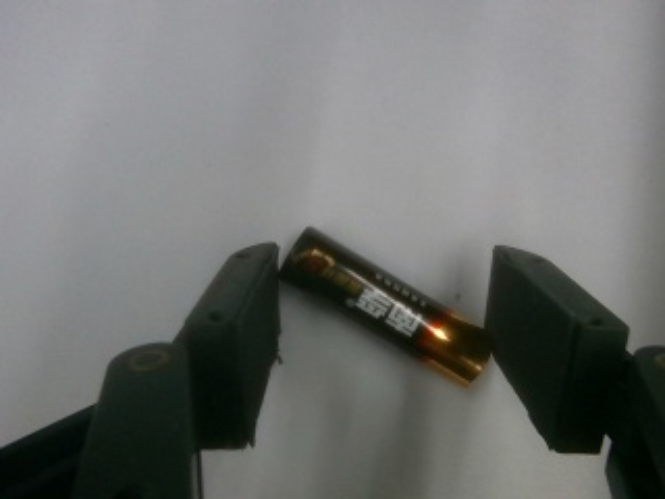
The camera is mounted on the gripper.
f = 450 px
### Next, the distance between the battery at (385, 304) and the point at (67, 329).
7.3 cm

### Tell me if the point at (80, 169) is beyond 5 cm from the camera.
yes

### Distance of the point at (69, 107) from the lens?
11.0 cm

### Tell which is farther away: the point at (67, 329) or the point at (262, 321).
the point at (67, 329)

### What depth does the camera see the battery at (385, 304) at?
9.5 cm

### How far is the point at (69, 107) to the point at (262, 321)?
7.7 cm

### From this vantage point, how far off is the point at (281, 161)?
11.0 cm

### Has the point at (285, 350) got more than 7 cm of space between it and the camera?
yes

